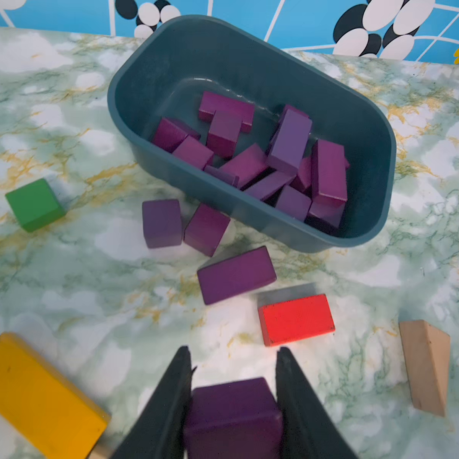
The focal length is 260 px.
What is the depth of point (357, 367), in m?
0.23
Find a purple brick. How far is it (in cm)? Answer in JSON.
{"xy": [246, 271], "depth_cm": 21.9}
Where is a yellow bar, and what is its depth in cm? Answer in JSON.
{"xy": [34, 397], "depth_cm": 16.1}
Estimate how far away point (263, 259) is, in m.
0.22
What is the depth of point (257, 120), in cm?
30.1
